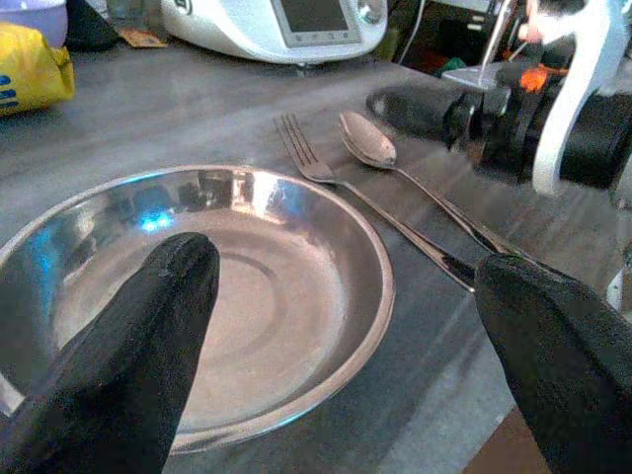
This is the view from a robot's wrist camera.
- Camera-to-point at (534,222) range in centimeters? Reply in plain English.
- 27.4 centimeters from the camera.
- Find out if the shallow round steel dish @ (265,306) is farther than 10 centimeters from the camera
(yes/no)
- Yes.
- I want to know how far the point at (183,44) is from the camera. [centimeters] Reply in plain English.
- 55.0 centimeters.
- The point at (221,188) or the point at (448,175): which one is farther away from the camera? Reply in plain English.
- The point at (448,175) is the farther one.
- In terms of distance from the camera, does the point at (513,249) exceed the point at (229,17)? (yes/no)
- No.
- how far is it the shallow round steel dish @ (265,306) to the point at (448,175)
[centimeters] Reply in plain English.
- It comes to 20.0 centimeters.
